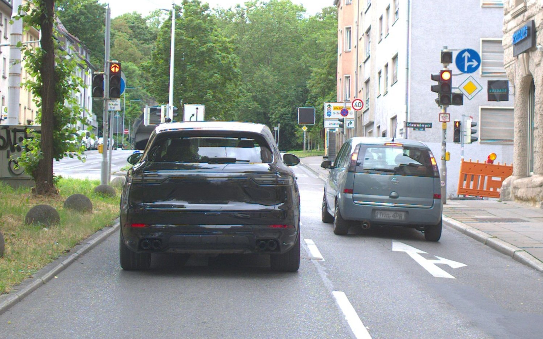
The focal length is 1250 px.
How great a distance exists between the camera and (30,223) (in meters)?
17.1

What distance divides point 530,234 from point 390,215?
8.62 ft

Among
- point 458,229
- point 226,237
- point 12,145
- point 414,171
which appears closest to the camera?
point 226,237

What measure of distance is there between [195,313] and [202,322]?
1.46ft

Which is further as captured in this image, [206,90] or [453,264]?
[206,90]

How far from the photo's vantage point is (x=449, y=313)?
1137 cm

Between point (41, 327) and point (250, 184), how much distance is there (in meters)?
3.61

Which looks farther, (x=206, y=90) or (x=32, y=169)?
(x=206, y=90)

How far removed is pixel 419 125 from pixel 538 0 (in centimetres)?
1803

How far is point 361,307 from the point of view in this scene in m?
11.2

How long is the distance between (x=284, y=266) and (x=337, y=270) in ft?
3.10

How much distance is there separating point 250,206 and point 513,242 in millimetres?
7213

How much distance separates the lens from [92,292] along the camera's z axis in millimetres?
11820

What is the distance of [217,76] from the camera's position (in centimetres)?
7403

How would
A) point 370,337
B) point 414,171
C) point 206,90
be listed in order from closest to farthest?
point 370,337
point 414,171
point 206,90

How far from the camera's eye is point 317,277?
1359 cm

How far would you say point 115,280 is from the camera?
12.9 meters

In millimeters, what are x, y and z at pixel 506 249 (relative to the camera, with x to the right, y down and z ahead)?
(3578, 1211, 18985)

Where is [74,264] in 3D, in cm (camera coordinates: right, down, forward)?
(-217, 104, 1369)

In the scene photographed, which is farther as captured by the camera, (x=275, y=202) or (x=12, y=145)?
(x=12, y=145)

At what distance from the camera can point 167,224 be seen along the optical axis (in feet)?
42.4

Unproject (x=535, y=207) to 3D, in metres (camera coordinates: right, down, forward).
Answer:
(5.78, 0.82, 27.30)

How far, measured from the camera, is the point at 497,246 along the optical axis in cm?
1956
